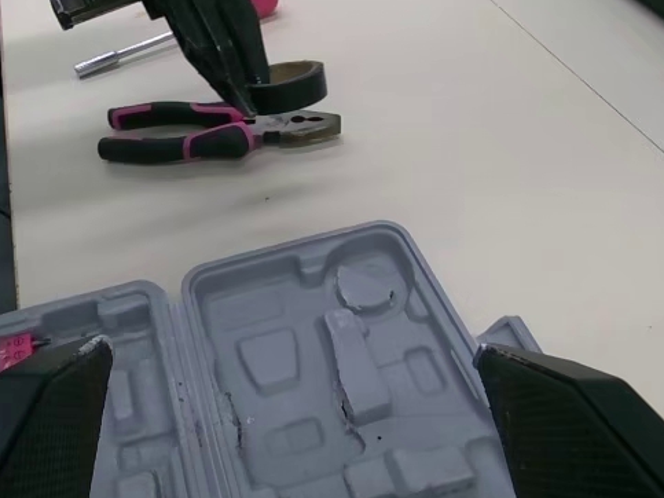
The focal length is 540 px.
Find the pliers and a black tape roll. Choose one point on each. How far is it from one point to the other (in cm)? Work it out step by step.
Pliers: pixel (233, 135), depth: about 33.1 cm
Black tape roll: pixel (297, 87), depth: about 21.8 cm
Difference in the image plane: about 3.6 cm
Depth difference = 33.1 - 21.8 = 11.3 cm
Straight-line distance = sqrt(difference in the image plane^2 + depth difference^2) = sqrt(3.6^2 + 11.3^2) = 11.9 cm
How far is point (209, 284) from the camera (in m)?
0.271
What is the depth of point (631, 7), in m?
0.411
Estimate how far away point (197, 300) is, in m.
0.261
